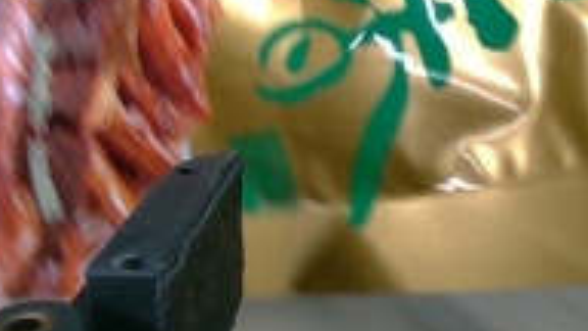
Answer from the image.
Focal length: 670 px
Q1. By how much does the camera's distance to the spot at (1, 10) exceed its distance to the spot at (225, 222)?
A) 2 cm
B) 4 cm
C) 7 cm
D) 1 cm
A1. B) 4 cm

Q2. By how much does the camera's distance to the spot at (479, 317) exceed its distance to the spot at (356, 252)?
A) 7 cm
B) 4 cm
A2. A) 7 cm

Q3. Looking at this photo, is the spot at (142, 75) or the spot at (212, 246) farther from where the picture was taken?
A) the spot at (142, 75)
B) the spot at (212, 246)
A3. A) the spot at (142, 75)

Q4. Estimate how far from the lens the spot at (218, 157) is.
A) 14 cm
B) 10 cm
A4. B) 10 cm

